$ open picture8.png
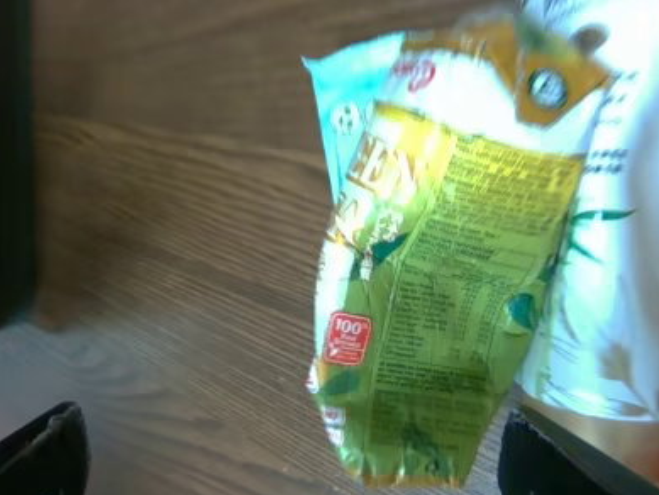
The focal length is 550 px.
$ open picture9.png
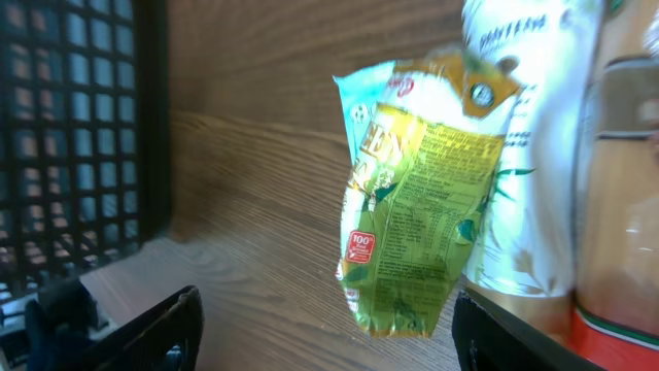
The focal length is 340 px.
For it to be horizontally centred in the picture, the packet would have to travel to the left.
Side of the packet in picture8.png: right.
